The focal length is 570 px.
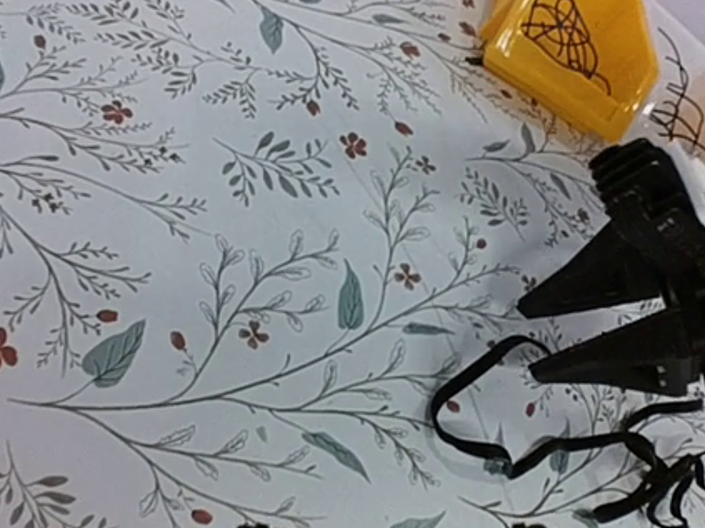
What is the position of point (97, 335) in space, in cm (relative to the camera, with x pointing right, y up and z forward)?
(-10.3, -2.9, 21.2)

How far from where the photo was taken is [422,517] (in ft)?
0.774

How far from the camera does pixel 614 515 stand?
10.37 inches

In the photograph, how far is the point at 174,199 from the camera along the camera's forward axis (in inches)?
9.87

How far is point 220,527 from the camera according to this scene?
201 millimetres

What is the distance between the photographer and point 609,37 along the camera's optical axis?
427mm

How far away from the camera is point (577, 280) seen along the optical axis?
264 mm

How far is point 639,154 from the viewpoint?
17.0 centimetres

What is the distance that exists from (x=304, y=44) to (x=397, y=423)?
225mm

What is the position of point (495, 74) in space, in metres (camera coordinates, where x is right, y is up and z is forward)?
(0.104, 0.140, 0.393)

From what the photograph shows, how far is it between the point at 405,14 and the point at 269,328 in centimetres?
26.1

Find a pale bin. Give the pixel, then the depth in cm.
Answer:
(679, 75), 44.4 cm

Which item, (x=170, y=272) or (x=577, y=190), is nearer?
(x=170, y=272)

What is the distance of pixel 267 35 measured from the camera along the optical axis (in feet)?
1.040

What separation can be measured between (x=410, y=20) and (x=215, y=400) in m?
0.297

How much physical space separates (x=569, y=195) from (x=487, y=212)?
8.5 cm

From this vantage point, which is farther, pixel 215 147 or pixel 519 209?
pixel 519 209
